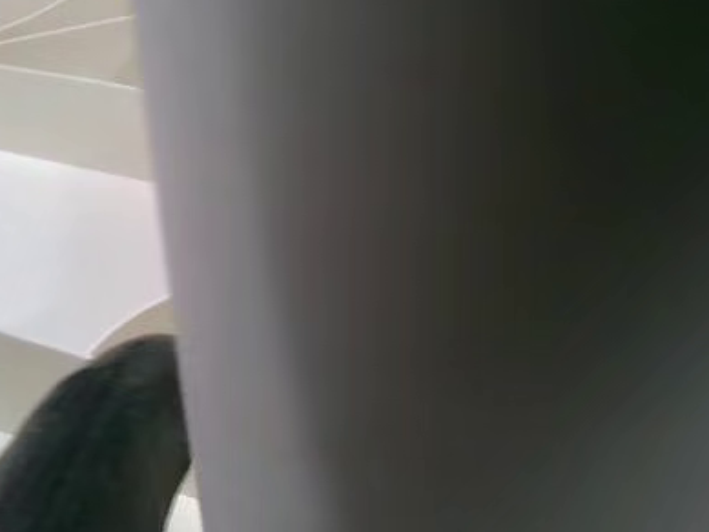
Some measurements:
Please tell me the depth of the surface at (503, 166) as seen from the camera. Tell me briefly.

The estimated depth of the surface at (503, 166) from the camera is 4.6 cm.

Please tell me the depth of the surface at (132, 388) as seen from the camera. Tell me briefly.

The estimated depth of the surface at (132, 388) from the camera is 7.5 cm.

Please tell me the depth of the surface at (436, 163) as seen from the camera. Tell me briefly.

The estimated depth of the surface at (436, 163) from the camera is 4.7 cm.

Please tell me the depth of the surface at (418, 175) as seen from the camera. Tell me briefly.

The estimated depth of the surface at (418, 175) from the camera is 4.7 cm.

